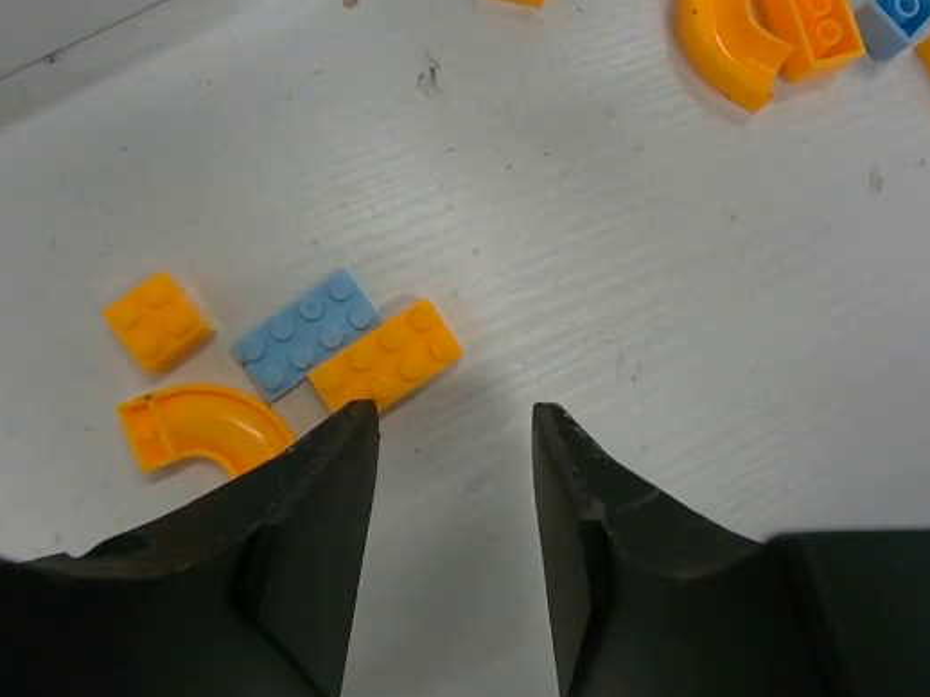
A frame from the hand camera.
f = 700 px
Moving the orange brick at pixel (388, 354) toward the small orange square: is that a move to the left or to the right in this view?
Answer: left
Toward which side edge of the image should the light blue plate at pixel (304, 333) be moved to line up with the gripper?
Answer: right
